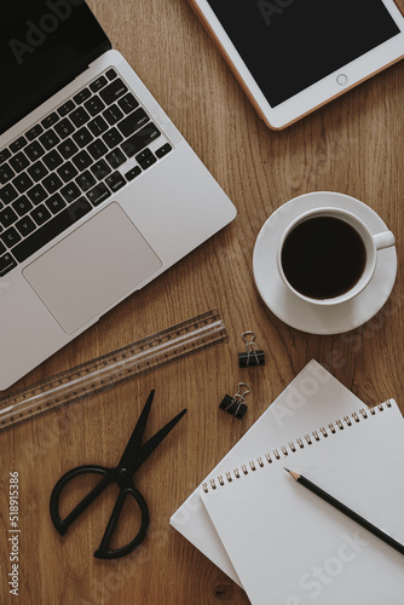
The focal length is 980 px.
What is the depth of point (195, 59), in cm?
103.8
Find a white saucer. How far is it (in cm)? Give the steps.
Location: (303, 307)
Edge pixels: (269, 218), (368, 320)
Span in the image = √((368 - 269)² + (320 - 218)²) = 142 px
True span ≈ 14.5 cm
Distance from the camera = focal length × true span / span in the image = 980 × 14.5 / 142 = 100.1 cm
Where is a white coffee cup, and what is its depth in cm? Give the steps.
Location: (365, 245)
Edge pixels: (277, 265), (394, 240)
Span in the image = √((394 - 277)² + (265 - 240)²) = 120 px
True span ≈ 11.8 cm
Distance from the camera = focal length × true span / span in the image = 980 × 11.8 / 120 = 96.4 cm
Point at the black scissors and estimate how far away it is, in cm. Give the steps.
Location: (115, 477)
Edge pixels: (63, 535), (154, 391)
Span in the image = √((154 - 63)² + (535 - 391)²) = 170 px
True span ≈ 17.7 cm
Distance from the camera = focal length × true span / span in the image = 980 × 17.7 / 170 = 102.0 cm
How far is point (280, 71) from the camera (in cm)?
101.0
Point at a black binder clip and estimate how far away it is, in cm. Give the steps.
Location: (236, 402)
Edge pixels: (230, 414), (244, 382)
Span in the image = √((244 - 230)² + (414 - 382)²) = 35 px
True span ≈ 3.6 cm
Distance from the camera = focal length × true span / span in the image = 980 × 3.6 / 35 = 100.8 cm
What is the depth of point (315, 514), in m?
1.002
